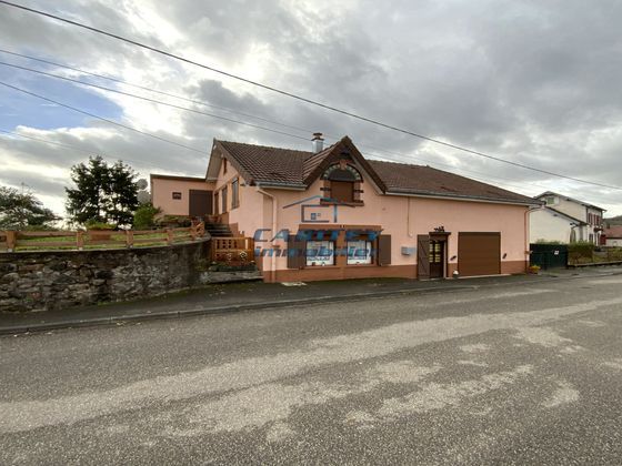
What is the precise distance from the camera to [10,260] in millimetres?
8273

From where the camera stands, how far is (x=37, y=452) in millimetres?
3019

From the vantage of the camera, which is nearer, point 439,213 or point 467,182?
point 439,213

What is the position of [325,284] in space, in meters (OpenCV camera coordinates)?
(0.57, 1.89, 12.04)

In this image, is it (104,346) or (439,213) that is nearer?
(104,346)

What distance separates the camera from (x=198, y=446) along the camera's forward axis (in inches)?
119

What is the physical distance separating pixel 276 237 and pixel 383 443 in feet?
31.0

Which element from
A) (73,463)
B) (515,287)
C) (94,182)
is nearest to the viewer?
(73,463)

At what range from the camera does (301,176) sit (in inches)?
505

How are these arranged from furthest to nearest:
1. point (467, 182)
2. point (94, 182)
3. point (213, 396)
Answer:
point (94, 182) → point (467, 182) → point (213, 396)

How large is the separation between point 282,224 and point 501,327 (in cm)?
777

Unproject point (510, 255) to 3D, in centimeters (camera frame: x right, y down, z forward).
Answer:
(1039, 119, 1687)

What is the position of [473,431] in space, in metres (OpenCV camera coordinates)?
(1.60, 1.95, 3.19)

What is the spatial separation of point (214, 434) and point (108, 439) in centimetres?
100

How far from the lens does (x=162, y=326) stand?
23.8ft

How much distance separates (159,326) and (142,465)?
4.85m

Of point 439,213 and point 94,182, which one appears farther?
point 94,182

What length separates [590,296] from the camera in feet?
35.2

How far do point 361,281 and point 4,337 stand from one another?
401 inches

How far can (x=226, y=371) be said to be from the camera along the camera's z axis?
4762 millimetres

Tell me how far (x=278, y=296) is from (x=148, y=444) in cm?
679

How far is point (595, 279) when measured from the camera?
15.7 metres

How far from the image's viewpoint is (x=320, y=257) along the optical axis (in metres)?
13.0
